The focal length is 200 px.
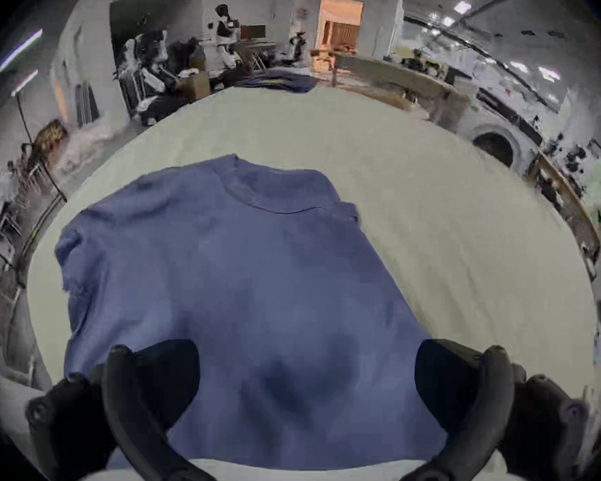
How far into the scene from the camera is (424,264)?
0.647 ft

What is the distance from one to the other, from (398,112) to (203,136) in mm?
648

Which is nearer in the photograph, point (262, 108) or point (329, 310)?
point (329, 310)

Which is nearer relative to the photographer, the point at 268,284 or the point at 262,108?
the point at 268,284

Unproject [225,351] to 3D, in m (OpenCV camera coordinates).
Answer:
(-0.059, 0.087, 0.133)

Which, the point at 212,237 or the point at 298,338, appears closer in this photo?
the point at 298,338

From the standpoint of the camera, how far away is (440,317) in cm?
16.1

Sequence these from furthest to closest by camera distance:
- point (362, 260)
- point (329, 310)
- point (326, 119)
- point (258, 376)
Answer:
1. point (326, 119)
2. point (362, 260)
3. point (329, 310)
4. point (258, 376)

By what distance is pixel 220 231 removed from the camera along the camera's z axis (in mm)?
193

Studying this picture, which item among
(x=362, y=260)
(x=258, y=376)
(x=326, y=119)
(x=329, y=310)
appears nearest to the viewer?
(x=258, y=376)

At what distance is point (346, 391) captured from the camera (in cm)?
12.2

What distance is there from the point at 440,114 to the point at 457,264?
1.435 metres

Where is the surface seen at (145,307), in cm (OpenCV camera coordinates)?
(-14.5, 6.2, 14.1)

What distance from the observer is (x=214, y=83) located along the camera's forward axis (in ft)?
7.578

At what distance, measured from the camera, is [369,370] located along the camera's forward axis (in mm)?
130

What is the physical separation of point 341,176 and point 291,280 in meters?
0.176

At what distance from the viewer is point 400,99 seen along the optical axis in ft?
4.207

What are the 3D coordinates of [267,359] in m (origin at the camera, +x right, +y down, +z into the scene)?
(-0.026, 0.092, 0.134)

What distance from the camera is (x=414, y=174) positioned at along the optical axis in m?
0.301

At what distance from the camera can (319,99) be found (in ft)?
1.646

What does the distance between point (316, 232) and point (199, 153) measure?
253 mm

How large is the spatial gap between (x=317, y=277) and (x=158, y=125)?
562 millimetres

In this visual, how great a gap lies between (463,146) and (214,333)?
2.772ft
